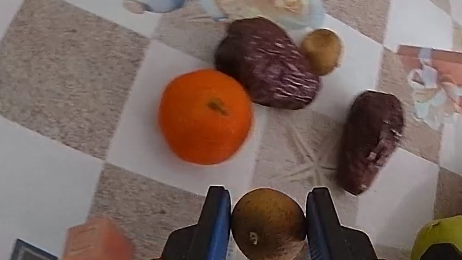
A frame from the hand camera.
1. Rotating the picture 90 degrees counterclockwise, which would sit farther right, the orange @ <203, 112> or the small brown round fruit @ <265, 222>?
the small brown round fruit
2. If the picture loses rows of pixels from its top, does the small brown round fruit @ <265, 222> outlast the orange @ <203, 112>?
yes
